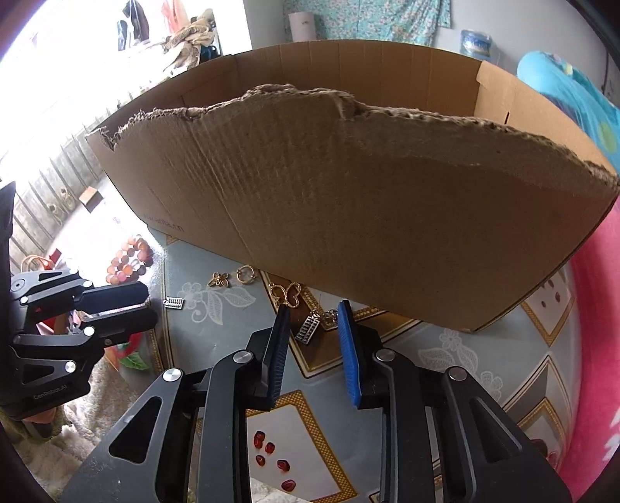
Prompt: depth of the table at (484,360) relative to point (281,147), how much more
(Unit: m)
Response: 0.033 meters

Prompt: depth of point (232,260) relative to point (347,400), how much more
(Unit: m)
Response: 0.056 meters

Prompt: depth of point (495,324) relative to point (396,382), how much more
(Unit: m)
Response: 0.042 meters

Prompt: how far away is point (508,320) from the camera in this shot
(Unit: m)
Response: 0.106 meters

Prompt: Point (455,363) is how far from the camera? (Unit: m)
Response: 0.100 meters

